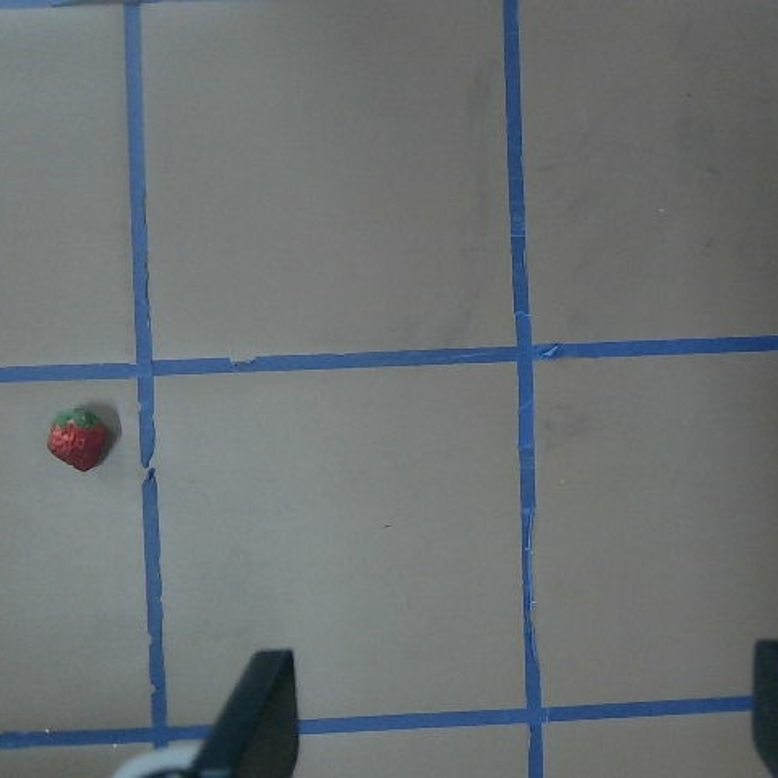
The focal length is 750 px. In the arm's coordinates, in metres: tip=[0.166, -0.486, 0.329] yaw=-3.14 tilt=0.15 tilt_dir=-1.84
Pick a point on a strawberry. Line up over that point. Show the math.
Strawberry: pixel (76, 441)
Spot straight below the gripper: (467, 501)
Gap right in the picture ~ -0.237 m
Gap up in the picture ~ 0.043 m
Picture right, in the arm's axes = (cos(yaw), sin(yaw)) = (cos(-3.14), sin(-3.14)) = (-1.000, -0.002)
Picture up, in the arm's axes = (-sin(yaw), cos(yaw)) = (0.002, -1.000)
Move = gap right * picture right + gap up * picture up = -0.237 * (-1.000, -0.002) + 0.043 * (0.002, -1.000) = (0.237, -0.043) m
Target = tip + move = (0.166, -0.486) + (0.237, -0.043) = (0.403, -0.529) m
Distance to move = sqrt(0.237**2 + (-0.043)**2) = 0.241 m
Already lined up (within 0.02 m)? 0.241 >= 0.02, so no
